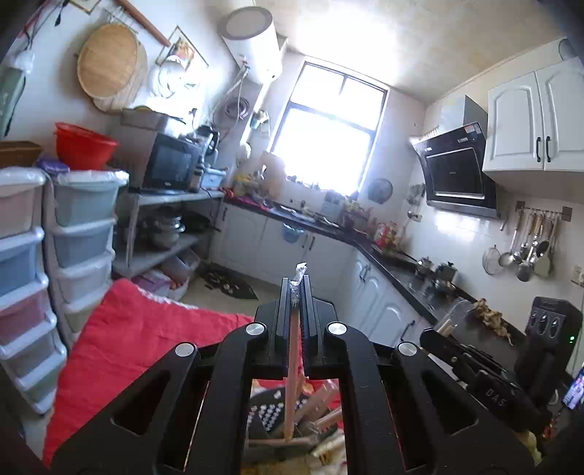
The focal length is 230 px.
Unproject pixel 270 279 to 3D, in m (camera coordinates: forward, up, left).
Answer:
(2.068, -0.430, 0.197)

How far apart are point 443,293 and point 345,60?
2597 millimetres

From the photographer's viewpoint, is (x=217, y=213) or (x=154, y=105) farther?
(x=217, y=213)

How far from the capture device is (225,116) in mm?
1900

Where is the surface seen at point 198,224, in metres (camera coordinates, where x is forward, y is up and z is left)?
(1.703, 0.069, 0.743)

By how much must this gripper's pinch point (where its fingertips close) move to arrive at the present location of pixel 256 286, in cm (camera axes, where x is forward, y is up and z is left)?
(197.2, -47.3, 33.1)

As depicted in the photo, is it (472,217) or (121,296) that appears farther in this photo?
(472,217)

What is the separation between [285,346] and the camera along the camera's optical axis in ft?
0.241

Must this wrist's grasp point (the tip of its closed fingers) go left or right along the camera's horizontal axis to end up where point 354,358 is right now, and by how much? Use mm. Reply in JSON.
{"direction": "right", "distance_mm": 20}

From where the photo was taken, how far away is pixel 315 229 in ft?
6.383

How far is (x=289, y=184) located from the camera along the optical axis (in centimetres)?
245.6

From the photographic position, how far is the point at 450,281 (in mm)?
1191

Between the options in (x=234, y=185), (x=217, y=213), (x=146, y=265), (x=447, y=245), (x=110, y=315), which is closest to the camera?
(x=110, y=315)

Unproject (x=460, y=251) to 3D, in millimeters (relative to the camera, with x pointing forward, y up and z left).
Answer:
(1258, -130, -1192)

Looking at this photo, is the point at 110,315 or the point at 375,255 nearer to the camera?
the point at 110,315

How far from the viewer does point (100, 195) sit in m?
0.553

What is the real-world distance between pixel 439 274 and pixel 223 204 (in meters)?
1.786

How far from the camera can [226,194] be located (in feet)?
6.193

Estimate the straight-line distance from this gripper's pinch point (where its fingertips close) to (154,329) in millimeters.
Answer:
493

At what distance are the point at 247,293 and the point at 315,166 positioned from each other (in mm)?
1545

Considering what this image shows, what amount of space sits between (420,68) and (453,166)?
129.5 centimetres

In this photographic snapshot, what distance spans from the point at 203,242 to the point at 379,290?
1.507 meters

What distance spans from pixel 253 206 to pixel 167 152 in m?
1.093

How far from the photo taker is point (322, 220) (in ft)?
7.623

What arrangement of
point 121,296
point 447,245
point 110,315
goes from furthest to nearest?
point 447,245, point 121,296, point 110,315

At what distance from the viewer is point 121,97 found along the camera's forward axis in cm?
70.0

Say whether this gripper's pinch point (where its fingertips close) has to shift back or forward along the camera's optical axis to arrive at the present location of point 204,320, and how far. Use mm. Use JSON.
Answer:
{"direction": "forward", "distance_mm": 431}
